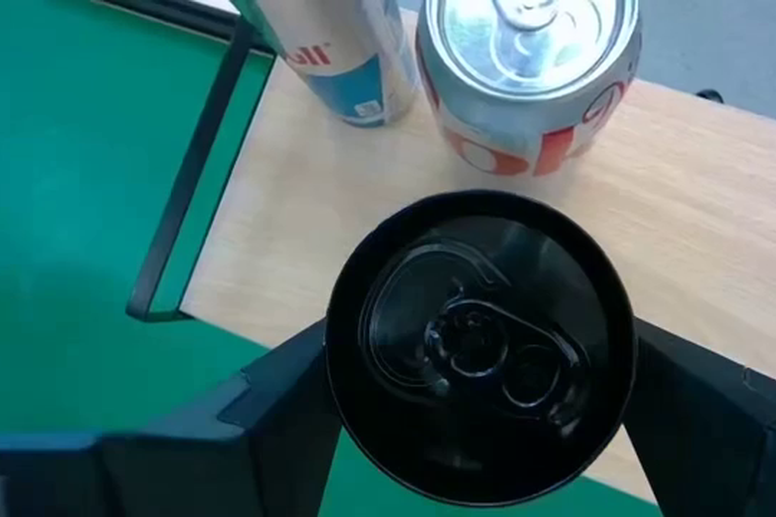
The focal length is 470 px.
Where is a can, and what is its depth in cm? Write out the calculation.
Location: (528, 62)
Edges: (426, 87), (627, 87)
Apparent size = 627 − 426 = 201 px
Actual size ≈ 5.4 cm
Distance = focal length × actual size ÷ apparent size = 470 × 5.4 ÷ 201 = 12.6 cm
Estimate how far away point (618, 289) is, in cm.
8.4
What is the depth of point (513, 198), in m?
0.088
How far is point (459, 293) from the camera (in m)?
0.089
